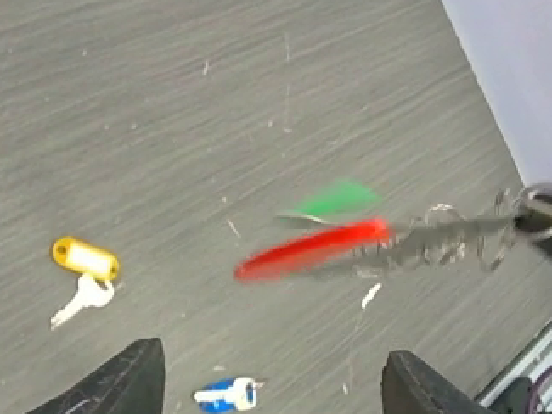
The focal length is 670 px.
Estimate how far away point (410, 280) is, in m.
0.640
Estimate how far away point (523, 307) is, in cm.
72.7
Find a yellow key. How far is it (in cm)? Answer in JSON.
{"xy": [73, 255], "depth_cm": 46.2}
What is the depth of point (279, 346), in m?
0.549
